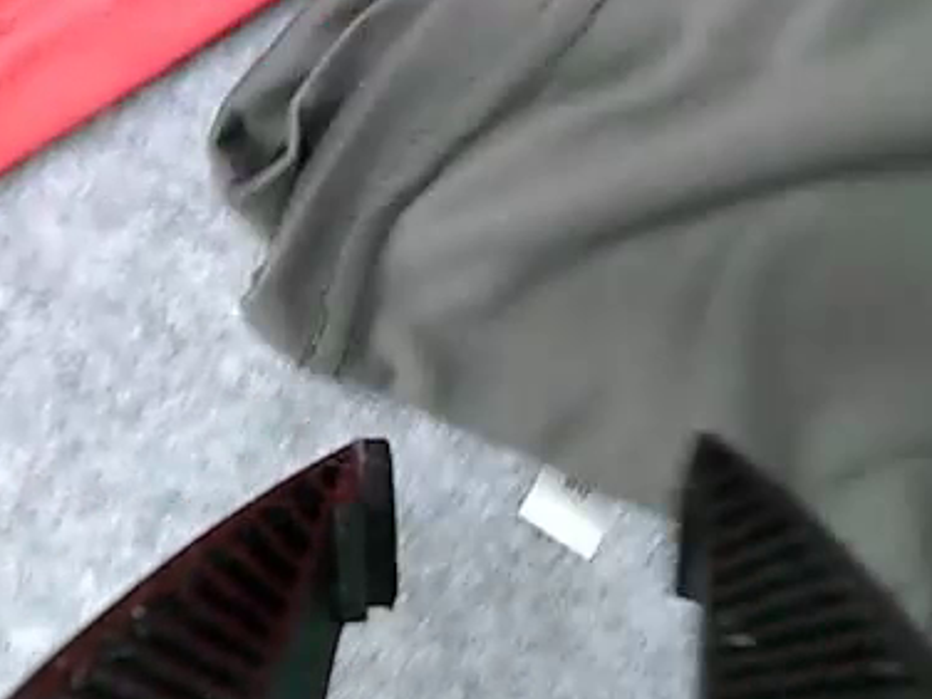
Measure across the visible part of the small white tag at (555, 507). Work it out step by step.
Actual size ≈ 1.8 cm
Edges: (526, 490), (604, 535)
Size in pixels = sqrt((604 - 526)^2 + (535 - 490)^2) = 90 px
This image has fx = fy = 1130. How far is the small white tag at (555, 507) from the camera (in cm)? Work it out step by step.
Depth = focal length * actual size / size in pixels = 1130 * 1.8 / 90 = 22.6 cm
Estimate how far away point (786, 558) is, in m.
0.107
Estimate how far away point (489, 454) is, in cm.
20.5
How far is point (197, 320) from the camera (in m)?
0.191
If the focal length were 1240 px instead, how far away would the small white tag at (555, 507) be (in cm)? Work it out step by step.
Depth = focal length * actual size / size in pixels = 1240 * 1.8 / 90 = 24.8 cm
